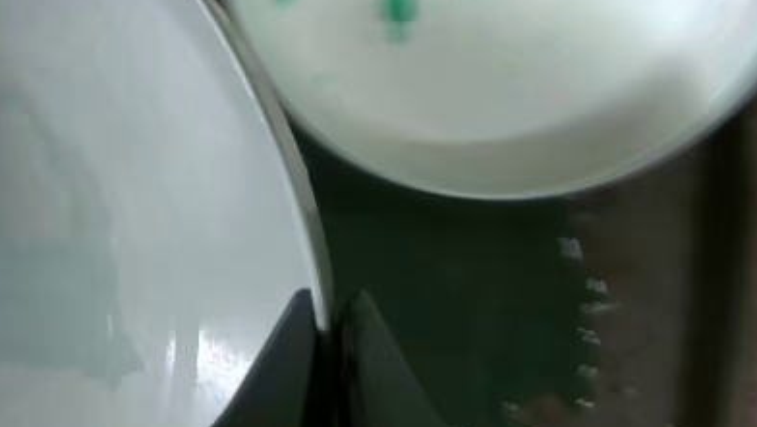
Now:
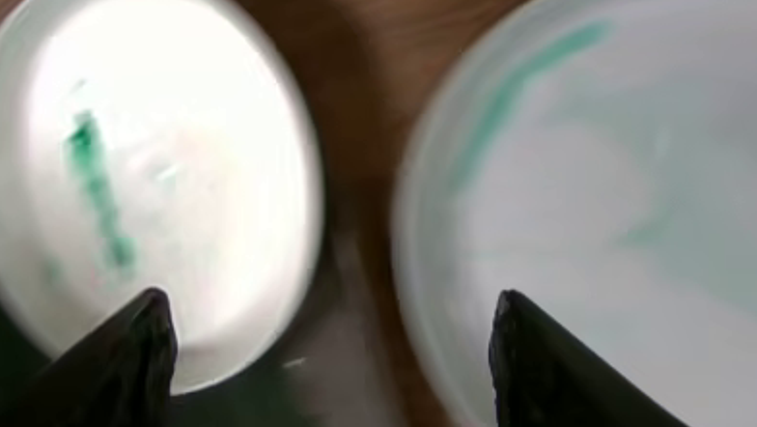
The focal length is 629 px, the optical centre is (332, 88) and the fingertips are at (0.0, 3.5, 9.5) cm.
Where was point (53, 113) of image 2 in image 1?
out of view
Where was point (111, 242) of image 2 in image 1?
out of view
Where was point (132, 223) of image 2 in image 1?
out of view
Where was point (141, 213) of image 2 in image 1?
out of view
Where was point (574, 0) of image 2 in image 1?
out of view
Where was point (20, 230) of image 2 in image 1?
out of view
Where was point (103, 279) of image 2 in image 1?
[361, 28]
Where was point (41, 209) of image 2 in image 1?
out of view
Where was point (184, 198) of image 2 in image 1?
out of view
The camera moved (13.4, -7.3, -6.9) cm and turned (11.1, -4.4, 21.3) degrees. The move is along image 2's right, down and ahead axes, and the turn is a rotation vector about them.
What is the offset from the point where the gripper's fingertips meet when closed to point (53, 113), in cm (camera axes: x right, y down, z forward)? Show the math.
In image 1: out of view, so can't triangulate
Depth by eye ≈ 29.4 cm
Right of the camera = (x − centre x) × depth / focal length = (53 − 332) × 29.4 / 629 = -13.0 cm
Down from the camera = (y − centre y) × depth / focal length = (113 − 88) × 29.4 / 629 = 1.2 cm
Offset = (right, down, depth) − fingertips = (-13.0, 1.2, 29.4) − (0.0, 3.5, 9.5) = (-13.0, -2.3, 19.9) cm
If I closed now, would that point be between the fingertips? no
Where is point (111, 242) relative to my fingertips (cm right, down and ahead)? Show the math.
In image 1: out of view, so can't triangulate
Depth by eye ≈ 29.1 cm
Right of the camera = (x − centre x) × depth / focal length = (111 − 332) × 29.1 / 629 = -10.2 cm
Down from the camera = (y − centre y) × depth / focal length = (242 − 88) × 29.1 / 629 = 7.1 cm
Offset = (right, down, depth) − fingertips = (-10.2, 7.1, 29.1) − (0.0, 3.5, 9.5) = (-10.2, 3.6, 19.6) cm
If I closed now, would that point be between the fingertips? no
